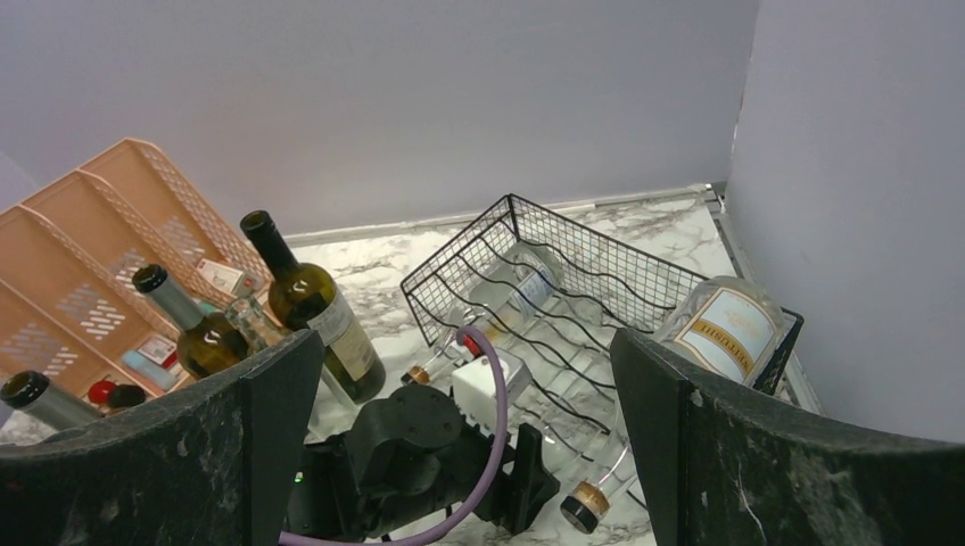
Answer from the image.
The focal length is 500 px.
> How far should you strafe to line up with the labelled bottle at x=306, y=298? (in cm) Reply in plain English.
It's 18.5 cm left.
> From the tips of the fingers, how far forward along the approach axis is the labelled bottle at x=306, y=298? (in cm) Reply in plain English.
Estimated 23.9 cm.
